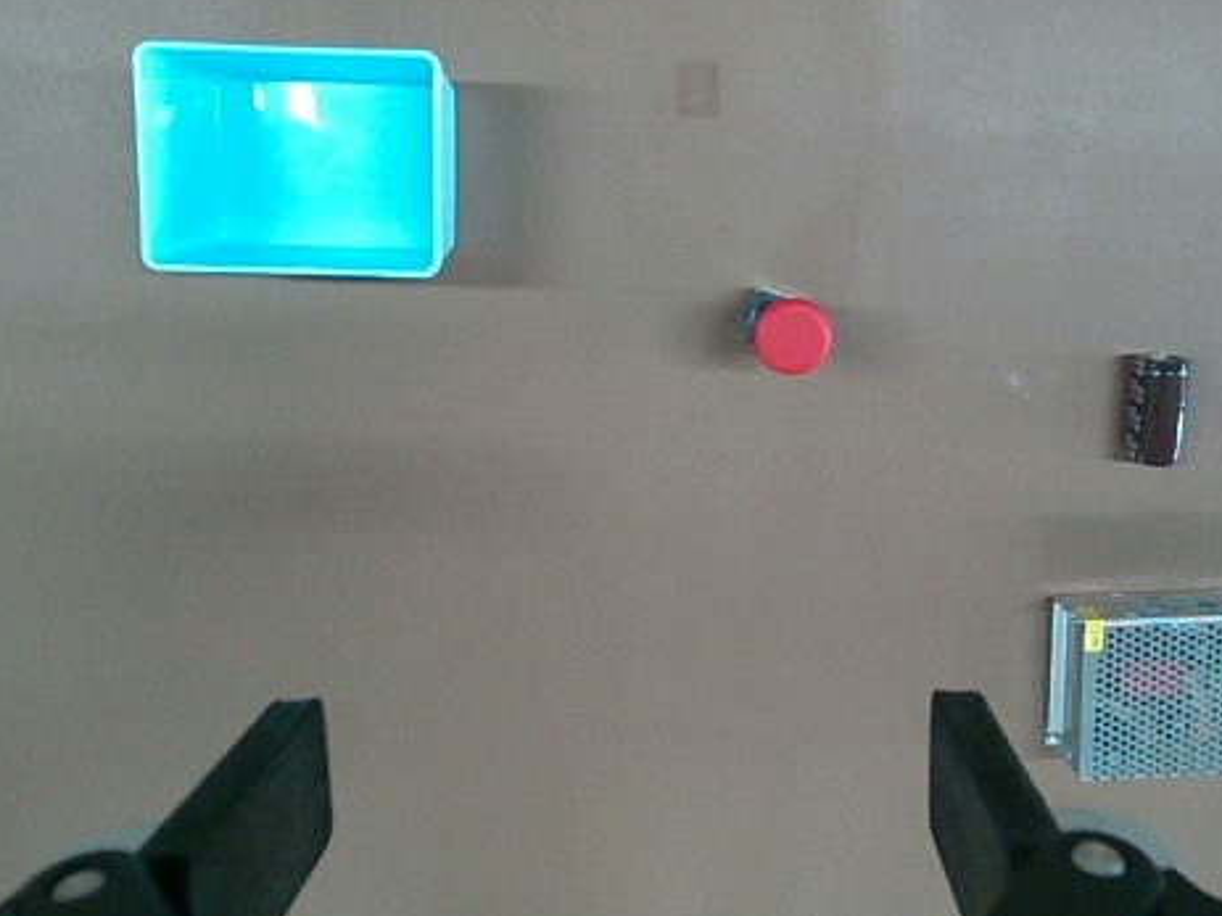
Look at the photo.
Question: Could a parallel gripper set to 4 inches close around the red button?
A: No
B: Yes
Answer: B

